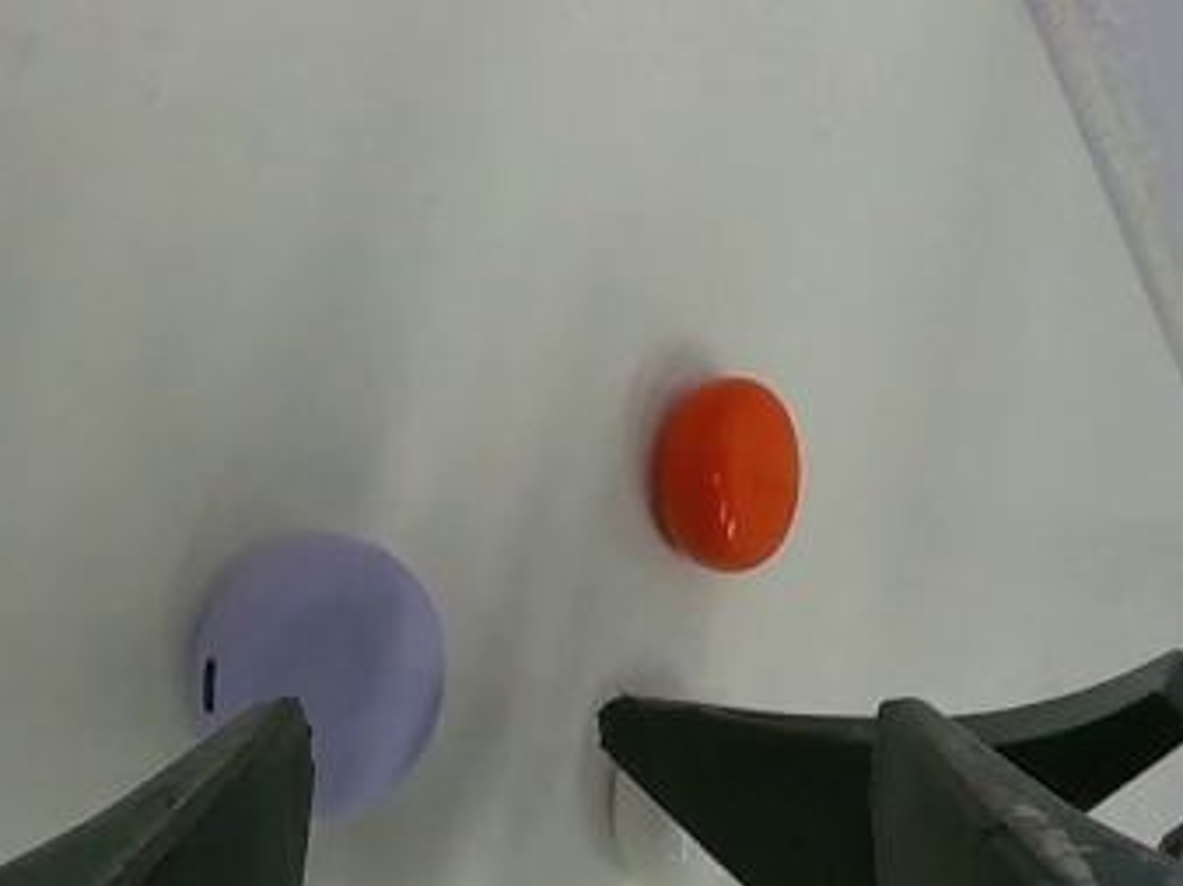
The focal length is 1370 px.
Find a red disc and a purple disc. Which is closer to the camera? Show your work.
Red disc: pixel (726, 471), depth ~ 33.1 cm
Purple disc: pixel (320, 670), depth ~ 23.2 cm
Depths: 23.2 < 33.1
Closer: purple disc
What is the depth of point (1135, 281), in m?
0.68
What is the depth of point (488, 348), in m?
0.29
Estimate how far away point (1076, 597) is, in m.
0.62
